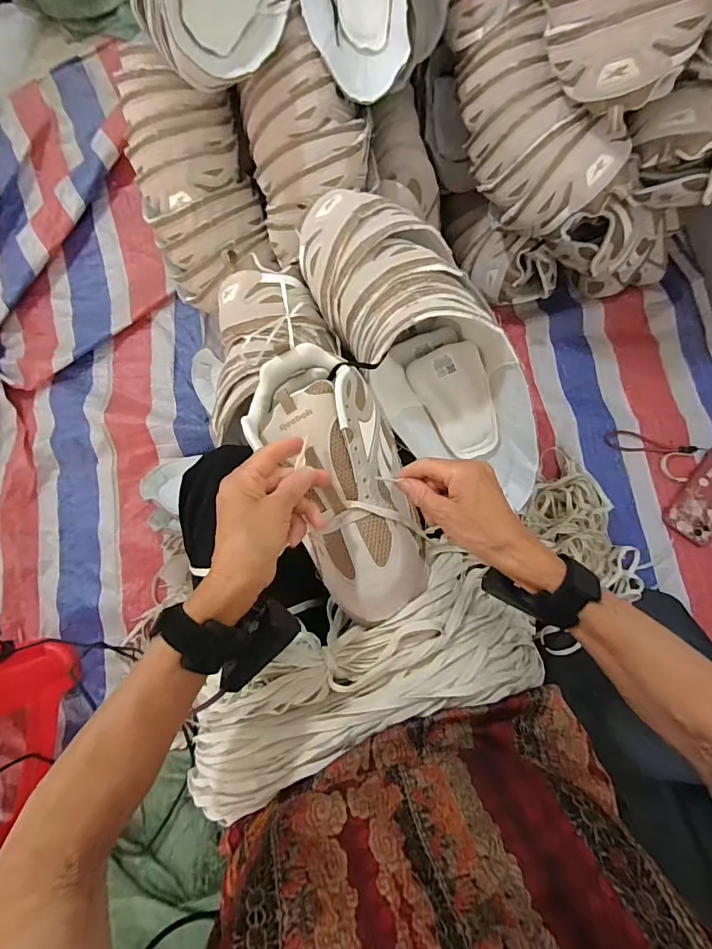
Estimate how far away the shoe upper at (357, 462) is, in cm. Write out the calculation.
Endpoints: (276, 356), (410, 602)
Actual size ≈ 26.2 cm
Apparent size = √((410 − 276)² + (602 − 356)²) = 280 px
Focal length ≈ 440 px
Depth = focal length × actual size ÷ apparent size = 440 × 26.2 ÷ 280 = 41.2 cm
